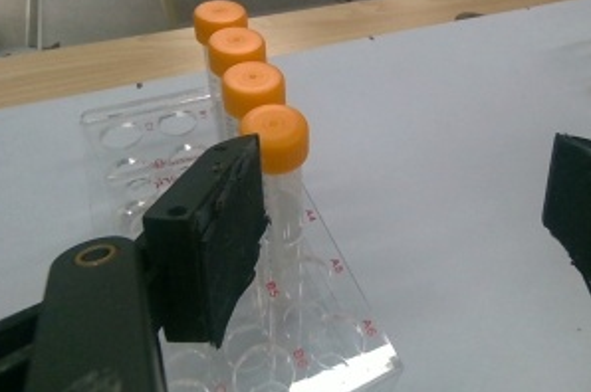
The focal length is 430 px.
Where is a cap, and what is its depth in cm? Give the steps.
Location: (274, 121)
Endpoints: (274, 105), (274, 173)
Apparent span = 173 - 105 = 68 px
True span: about 2.1 cm
Depth = focal length * true span / apparent span = 430 * 2.1 / 68 = 13.3 cm
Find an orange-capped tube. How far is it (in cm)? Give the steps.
Location: (254, 80)
Endpoints: (223, 99), (284, 99)
Apparent span = 284 - 223 = 61 px
True span: about 2.0 cm
Depth = focal length * true span / apparent span = 430 * 2.0 / 61 = 14.1 cm
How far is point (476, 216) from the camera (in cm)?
26.8
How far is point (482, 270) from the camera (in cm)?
24.2
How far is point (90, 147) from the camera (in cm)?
18.4
